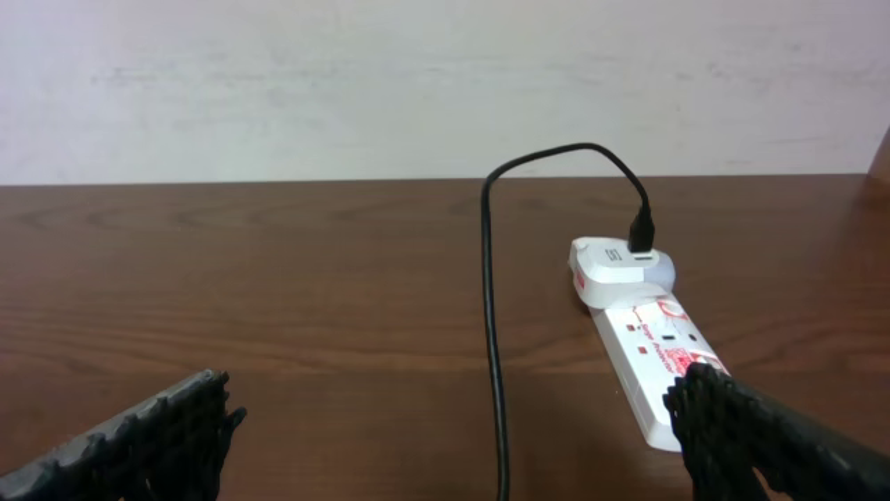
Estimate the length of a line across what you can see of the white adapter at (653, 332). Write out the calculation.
Real span ≈ 6.6 cm
Edge pixels: (608, 353), (687, 317)
Apparent span = sqrt((687 - 608)^2 + (353 - 317)^2) = 87 px
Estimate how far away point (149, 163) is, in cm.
61.0
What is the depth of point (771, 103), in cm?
56.7
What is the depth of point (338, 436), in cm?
28.6
